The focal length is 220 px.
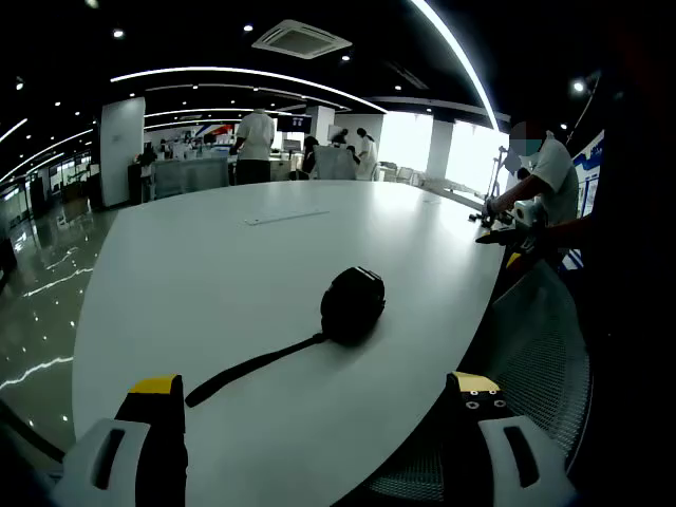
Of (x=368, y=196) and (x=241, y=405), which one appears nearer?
(x=241, y=405)

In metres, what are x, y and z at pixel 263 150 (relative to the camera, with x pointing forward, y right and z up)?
(2.829, -0.899, 1.693)

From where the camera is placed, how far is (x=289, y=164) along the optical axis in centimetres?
357.4

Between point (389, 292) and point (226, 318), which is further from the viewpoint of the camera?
point (389, 292)

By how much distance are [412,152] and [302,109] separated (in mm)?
3935

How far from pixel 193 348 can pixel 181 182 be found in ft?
4.04

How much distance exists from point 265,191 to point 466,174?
5.56 meters

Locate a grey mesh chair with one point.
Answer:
[539,360]

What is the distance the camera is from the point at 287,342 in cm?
27.2

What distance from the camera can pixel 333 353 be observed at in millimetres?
266

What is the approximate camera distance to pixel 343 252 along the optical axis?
509 millimetres

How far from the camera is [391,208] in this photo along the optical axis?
943mm

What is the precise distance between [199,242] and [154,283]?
17.9 centimetres

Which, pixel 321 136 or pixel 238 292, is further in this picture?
pixel 321 136

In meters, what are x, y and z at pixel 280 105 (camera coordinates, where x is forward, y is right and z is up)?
(5.854, -1.499, 5.360)

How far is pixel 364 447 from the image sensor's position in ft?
0.53

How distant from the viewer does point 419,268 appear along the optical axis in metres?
0.48

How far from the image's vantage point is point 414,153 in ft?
17.57
